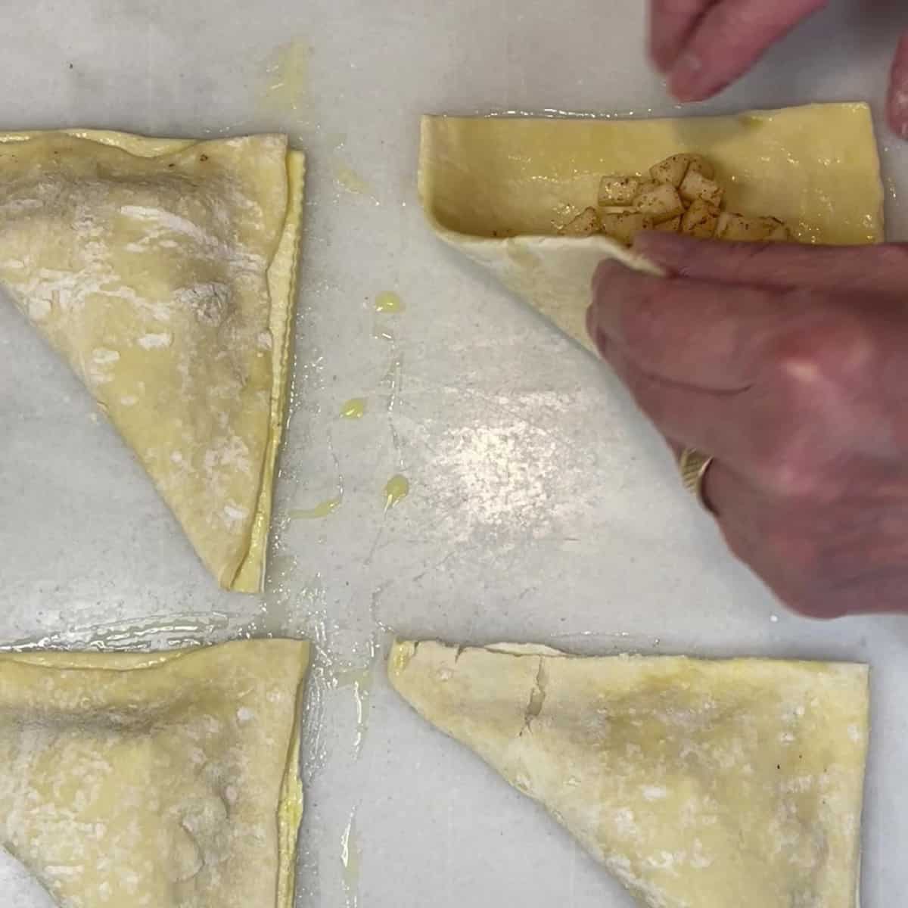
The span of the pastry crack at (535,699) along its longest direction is 2.1 cm.
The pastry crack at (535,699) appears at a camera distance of 39.3 cm.
